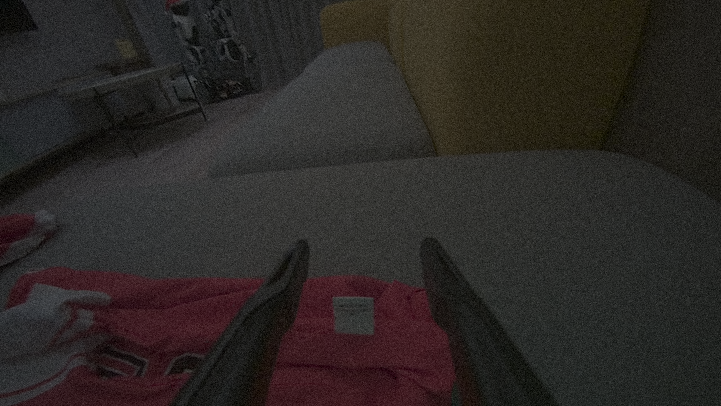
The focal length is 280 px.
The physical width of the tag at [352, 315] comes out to 26mm.
